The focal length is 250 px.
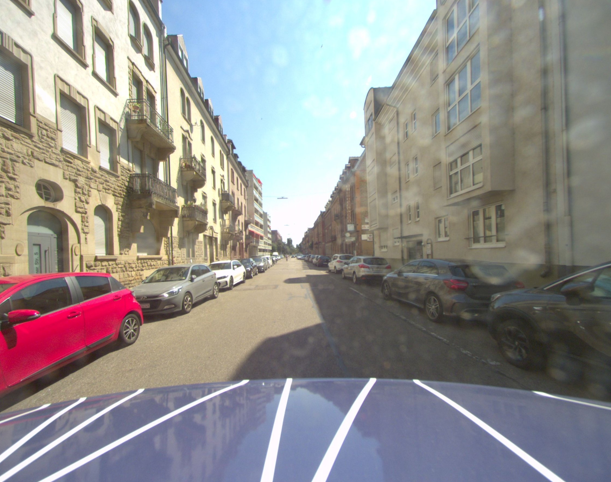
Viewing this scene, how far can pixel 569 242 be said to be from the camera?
7076mm

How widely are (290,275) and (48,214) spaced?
14.8 metres

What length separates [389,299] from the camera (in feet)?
26.1

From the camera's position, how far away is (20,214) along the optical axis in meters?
6.31

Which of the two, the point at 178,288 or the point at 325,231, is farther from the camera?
the point at 325,231

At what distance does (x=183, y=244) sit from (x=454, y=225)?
639 inches

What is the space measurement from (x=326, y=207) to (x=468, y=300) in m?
59.8

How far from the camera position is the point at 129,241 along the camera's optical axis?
10.9 metres

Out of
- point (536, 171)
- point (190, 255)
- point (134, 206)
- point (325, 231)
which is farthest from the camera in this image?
point (325, 231)

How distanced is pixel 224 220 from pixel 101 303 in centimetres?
2560

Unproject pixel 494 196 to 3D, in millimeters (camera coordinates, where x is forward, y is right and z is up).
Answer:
(8983, 6376, 1493)

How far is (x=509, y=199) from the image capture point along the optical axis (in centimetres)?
905

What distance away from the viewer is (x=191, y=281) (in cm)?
747

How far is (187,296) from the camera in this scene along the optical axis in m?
7.15

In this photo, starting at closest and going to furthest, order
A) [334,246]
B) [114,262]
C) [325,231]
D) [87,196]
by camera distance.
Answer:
[87,196]
[114,262]
[334,246]
[325,231]

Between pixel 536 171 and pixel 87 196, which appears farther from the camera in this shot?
pixel 87 196

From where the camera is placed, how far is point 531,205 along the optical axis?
827 cm

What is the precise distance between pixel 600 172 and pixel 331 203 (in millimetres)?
48985

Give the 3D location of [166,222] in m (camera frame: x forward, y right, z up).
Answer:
(13.73, -8.00, 1.07)

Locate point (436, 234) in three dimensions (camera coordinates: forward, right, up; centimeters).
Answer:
(1367, 686, 32)

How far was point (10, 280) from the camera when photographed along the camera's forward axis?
586cm

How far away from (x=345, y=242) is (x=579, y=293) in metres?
36.6
